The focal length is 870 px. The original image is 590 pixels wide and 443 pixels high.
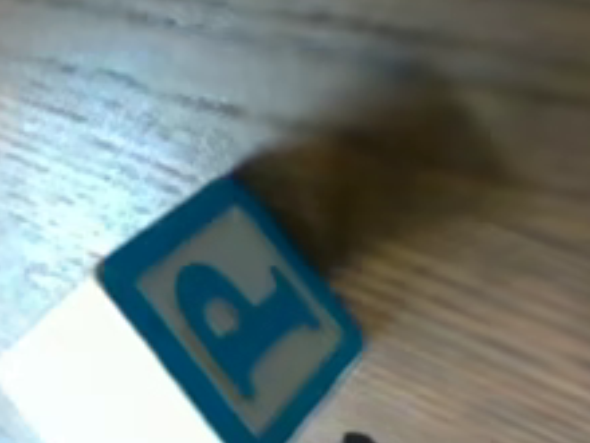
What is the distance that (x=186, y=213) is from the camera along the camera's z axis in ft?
0.351

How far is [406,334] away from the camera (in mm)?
114

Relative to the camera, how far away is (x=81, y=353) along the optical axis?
99 millimetres

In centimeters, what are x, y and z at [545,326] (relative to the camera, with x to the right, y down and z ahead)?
(2.7, 1.2, 10.4)

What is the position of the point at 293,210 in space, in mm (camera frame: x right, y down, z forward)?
(-1, -1, 114)

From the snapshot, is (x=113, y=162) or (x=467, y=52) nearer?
(x=467, y=52)

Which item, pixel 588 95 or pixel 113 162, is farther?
pixel 113 162

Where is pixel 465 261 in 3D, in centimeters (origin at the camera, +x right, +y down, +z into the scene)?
(1.9, 0.5, 10.5)

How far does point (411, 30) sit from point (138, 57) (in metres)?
0.039

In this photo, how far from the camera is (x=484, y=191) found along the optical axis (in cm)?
10.0

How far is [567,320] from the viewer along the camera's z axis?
0.336 ft

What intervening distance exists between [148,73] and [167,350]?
40 millimetres

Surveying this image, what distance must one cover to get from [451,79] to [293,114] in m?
0.020

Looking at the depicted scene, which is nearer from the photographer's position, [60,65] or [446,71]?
[446,71]

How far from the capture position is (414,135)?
10.2 cm

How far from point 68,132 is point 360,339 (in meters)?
0.053

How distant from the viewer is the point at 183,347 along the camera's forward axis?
97 millimetres

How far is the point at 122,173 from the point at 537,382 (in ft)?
0.204

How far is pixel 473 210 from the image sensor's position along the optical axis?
10.2 cm

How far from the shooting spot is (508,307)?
10.5 centimetres

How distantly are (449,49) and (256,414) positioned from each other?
0.045m
